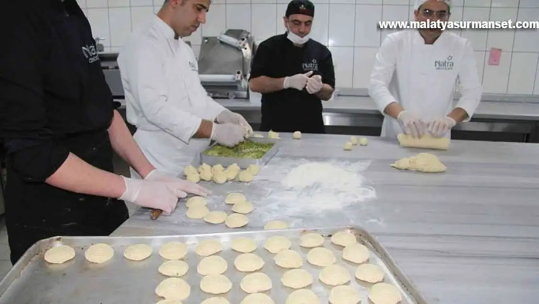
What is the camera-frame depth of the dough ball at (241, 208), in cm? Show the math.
Opposite edges: (231, 210), (253, 205)
Actual span across the view ≈ 7.3 cm
Span in pixels = √((253 - 231)² + (210 - 205)²) = 23 px
Focal length ≈ 420 px
Depth = focal length · actual span / span in pixels = 420 · 7.3 / 23 = 133.3 cm
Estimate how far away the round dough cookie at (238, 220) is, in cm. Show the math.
Opposite edges: (225, 220), (248, 220)
Actual span across the view ≈ 7.3 cm
Span in pixels = 248 - 225 = 23 px
Depth = focal length · actual span / span in pixels = 420 · 7.3 / 23 = 133.3 cm
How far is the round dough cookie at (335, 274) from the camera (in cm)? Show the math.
Opposite edges: (318, 275), (350, 275)
Actual span across the view ≈ 7.5 cm
Span in pixels = 350 - 318 = 32 px
Depth = focal length · actual span / span in pixels = 420 · 7.5 / 32 = 98.4 cm
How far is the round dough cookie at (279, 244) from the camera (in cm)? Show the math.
Opposite edges: (264, 248), (288, 239)
Actual span across the view ≈ 6.8 cm
Span in pixels = √((288 - 264)² + (248 - 239)²) = 26 px
Depth = focal length · actual span / span in pixels = 420 · 6.8 / 26 = 109.8 cm
